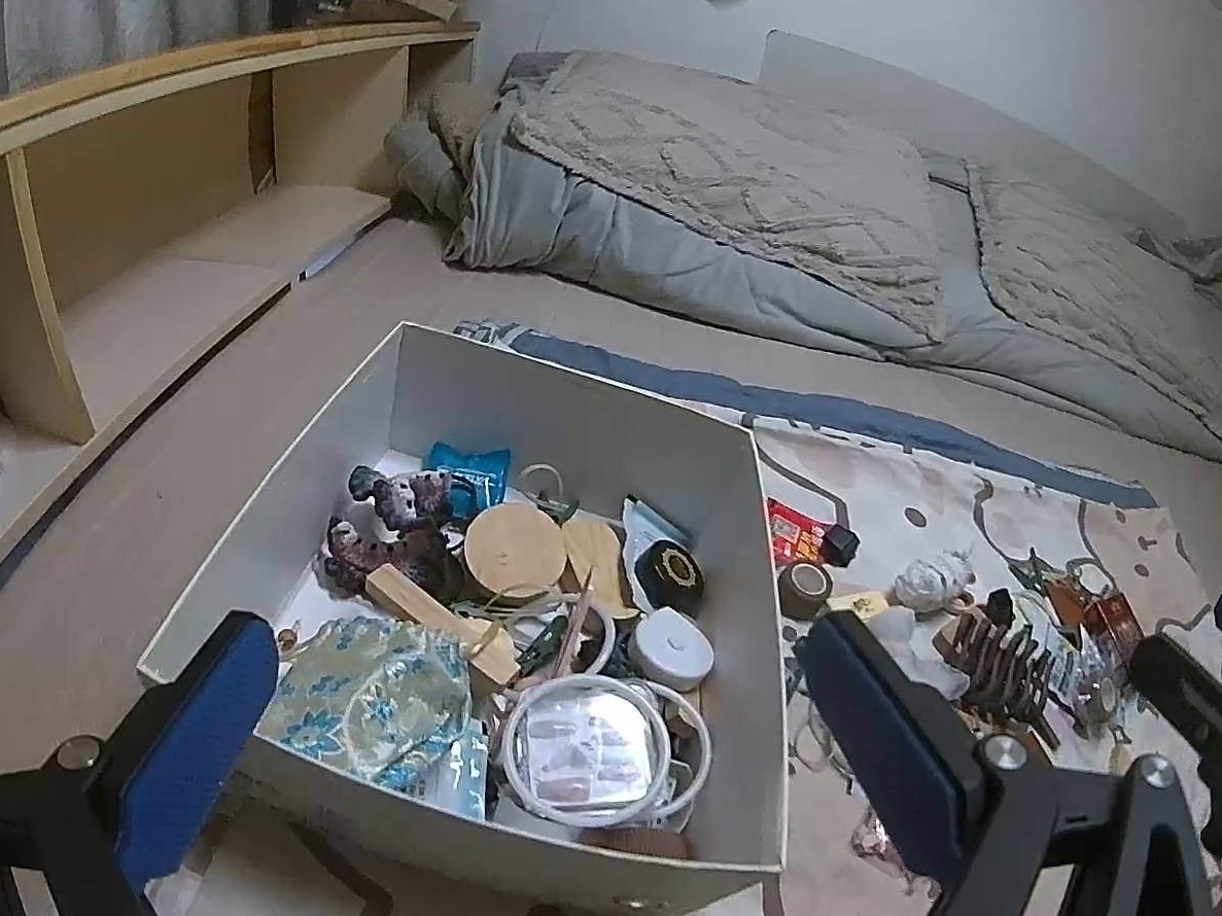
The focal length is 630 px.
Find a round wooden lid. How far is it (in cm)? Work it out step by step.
Pixel: (504, 551)
Endpoints: (467, 565), (564, 536)
Span in the image = sqrt((564 - 467)**2 + (565 - 536)**2) = 101 px
Physical span ~ 6.6 cm
Depth = focal length * physical span / span in the image = 630 * 6.6 / 101 = 41.2 cm
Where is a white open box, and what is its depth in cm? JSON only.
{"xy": [542, 848], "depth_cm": 18.9}
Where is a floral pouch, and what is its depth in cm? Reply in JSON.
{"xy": [367, 704], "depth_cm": 24.0}
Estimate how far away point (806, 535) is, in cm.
49.4
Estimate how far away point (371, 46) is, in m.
0.707
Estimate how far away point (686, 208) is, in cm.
79.2
